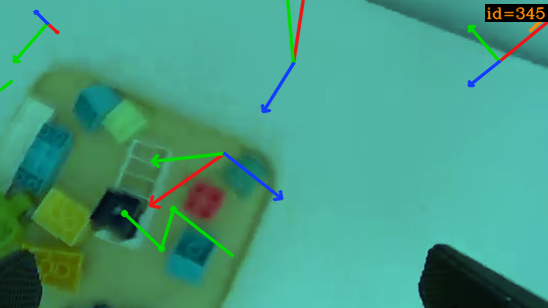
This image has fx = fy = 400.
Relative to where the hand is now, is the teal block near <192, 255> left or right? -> left
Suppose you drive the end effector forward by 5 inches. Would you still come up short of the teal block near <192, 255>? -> yes
